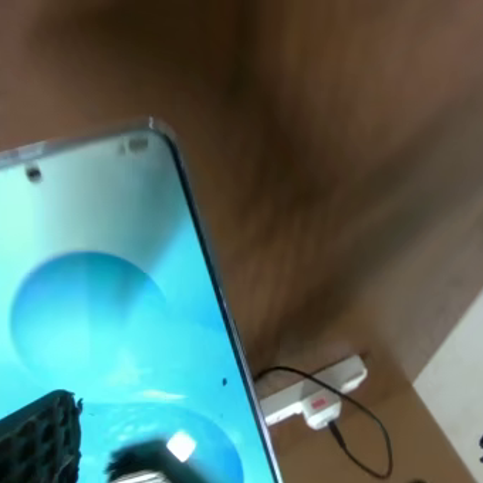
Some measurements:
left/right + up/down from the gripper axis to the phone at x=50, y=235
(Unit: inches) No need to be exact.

left: 2, then up: 1

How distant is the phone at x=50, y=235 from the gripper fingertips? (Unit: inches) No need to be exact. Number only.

3

